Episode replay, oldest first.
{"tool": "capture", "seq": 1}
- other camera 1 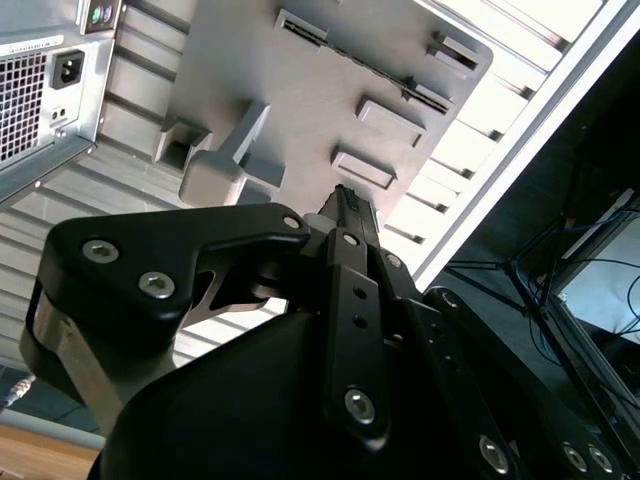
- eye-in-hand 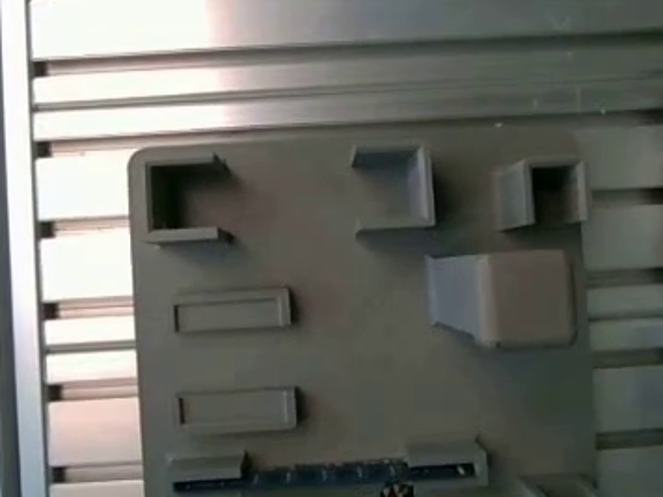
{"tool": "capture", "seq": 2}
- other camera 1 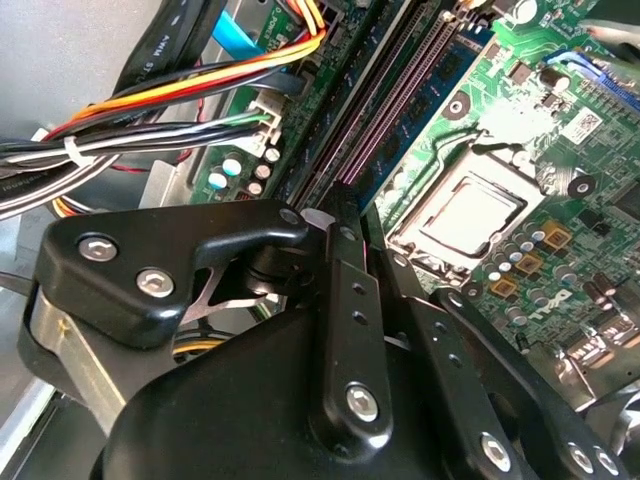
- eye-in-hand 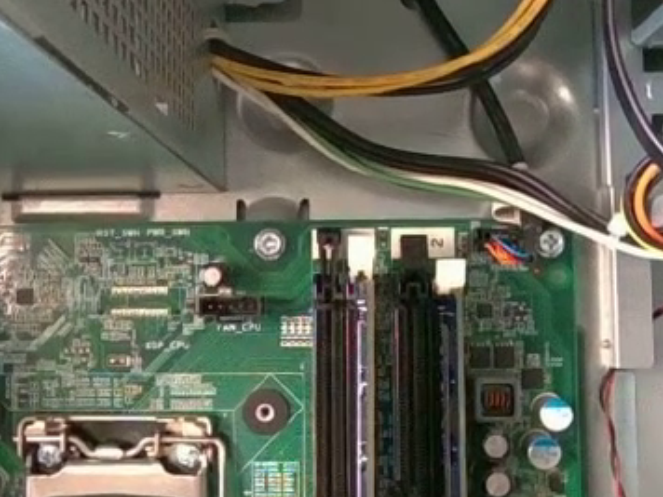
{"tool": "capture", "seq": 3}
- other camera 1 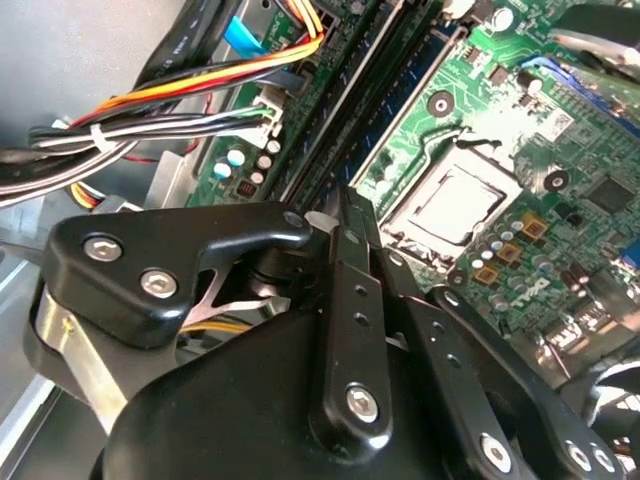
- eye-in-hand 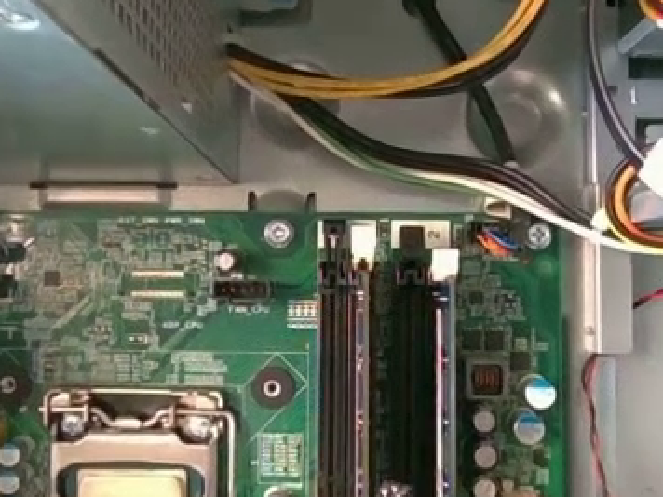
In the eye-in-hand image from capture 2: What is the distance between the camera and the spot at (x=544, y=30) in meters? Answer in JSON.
{"result_m": 0.205}
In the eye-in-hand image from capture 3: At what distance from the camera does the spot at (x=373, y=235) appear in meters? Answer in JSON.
{"result_m": 0.202}
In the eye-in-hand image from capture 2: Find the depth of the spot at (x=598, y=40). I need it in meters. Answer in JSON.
{"result_m": 0.199}
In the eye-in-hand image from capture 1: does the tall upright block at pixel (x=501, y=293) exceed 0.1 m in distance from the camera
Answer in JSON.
{"result": true}
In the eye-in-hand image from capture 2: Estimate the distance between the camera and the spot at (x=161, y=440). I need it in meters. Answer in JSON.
{"result_m": 0.187}
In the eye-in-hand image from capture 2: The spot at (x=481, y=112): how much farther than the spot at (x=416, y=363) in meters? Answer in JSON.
{"result_m": 0.030}
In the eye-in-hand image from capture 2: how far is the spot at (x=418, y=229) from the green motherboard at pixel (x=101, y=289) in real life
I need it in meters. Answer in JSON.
{"result_m": 0.084}
